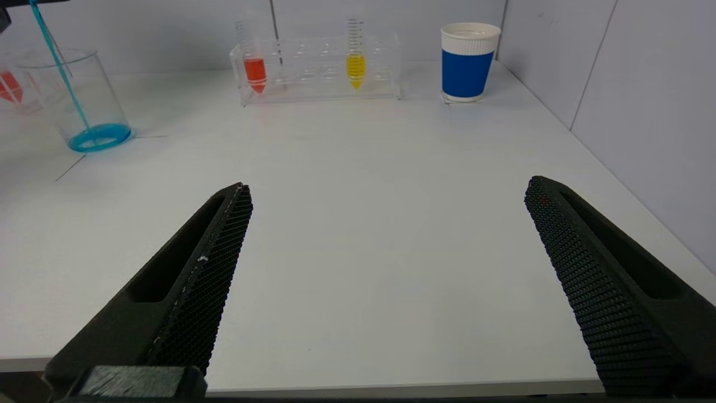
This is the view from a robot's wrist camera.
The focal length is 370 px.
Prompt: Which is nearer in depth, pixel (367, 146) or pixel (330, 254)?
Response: Pixel (330, 254)

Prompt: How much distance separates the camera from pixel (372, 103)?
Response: 524 mm

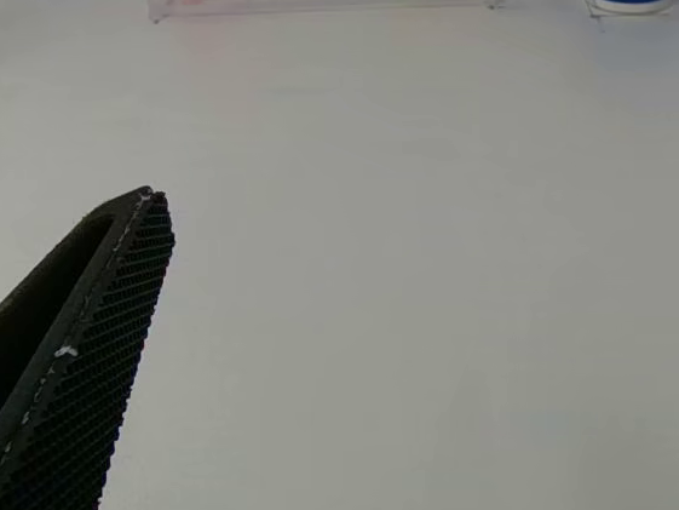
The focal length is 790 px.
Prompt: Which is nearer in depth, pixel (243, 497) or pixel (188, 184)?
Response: Pixel (243, 497)

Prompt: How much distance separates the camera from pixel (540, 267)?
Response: 317 mm

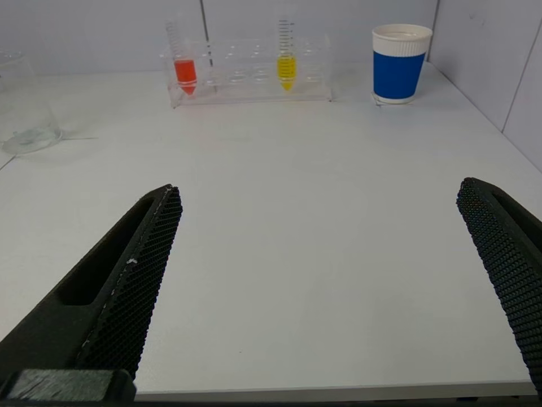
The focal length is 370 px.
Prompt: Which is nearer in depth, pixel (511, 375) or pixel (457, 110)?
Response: Pixel (511, 375)

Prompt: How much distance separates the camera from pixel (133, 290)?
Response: 87 mm

